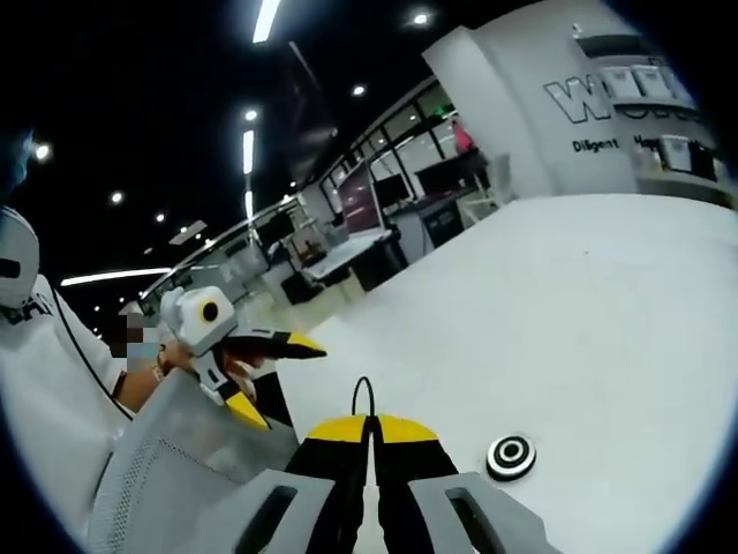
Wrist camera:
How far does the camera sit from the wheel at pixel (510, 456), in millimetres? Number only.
140
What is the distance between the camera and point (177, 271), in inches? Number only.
148.1
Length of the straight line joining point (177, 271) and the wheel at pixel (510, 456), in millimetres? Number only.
5473
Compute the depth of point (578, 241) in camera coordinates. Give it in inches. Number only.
15.5
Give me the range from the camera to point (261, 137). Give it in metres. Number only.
2.568
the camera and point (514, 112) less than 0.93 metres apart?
No
